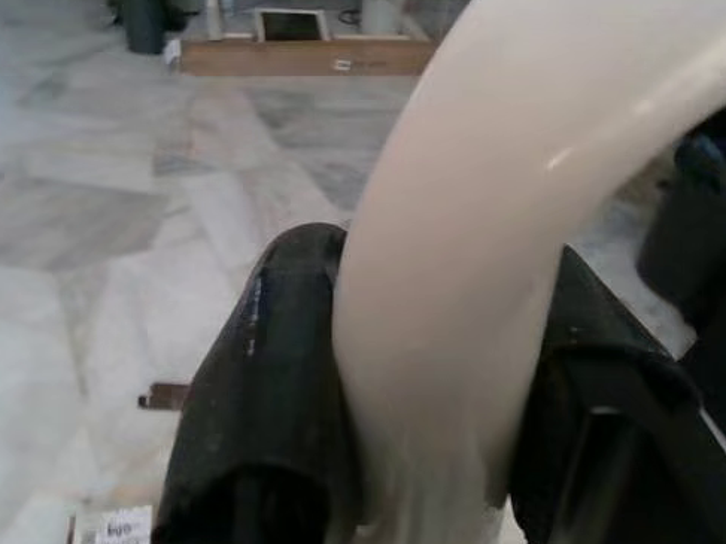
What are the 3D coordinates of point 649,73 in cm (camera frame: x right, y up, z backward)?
(3.5, 2.4, -7.4)

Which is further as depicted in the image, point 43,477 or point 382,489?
point 43,477

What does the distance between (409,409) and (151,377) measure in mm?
995

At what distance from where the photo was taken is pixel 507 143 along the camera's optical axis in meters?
0.081

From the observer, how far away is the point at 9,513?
2.641 feet

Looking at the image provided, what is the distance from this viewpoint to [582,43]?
7.7cm

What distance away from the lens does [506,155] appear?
8.1 centimetres

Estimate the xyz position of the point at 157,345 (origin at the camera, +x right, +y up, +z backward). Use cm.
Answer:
(-35.6, -12.7, -103.4)

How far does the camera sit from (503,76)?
82 millimetres

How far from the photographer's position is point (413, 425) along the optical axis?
0.064 meters

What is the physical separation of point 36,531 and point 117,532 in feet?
0.425

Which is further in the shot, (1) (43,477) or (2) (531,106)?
(1) (43,477)

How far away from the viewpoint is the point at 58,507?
0.816 m

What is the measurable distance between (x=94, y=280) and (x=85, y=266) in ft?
0.169

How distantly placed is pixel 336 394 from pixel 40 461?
953 millimetres

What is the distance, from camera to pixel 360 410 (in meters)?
0.065

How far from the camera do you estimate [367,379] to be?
0.064 metres

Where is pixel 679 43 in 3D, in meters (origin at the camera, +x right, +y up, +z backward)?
(0.037, 0.027, -0.072)

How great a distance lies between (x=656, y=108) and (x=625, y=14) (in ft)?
0.040

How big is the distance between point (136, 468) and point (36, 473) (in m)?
0.138
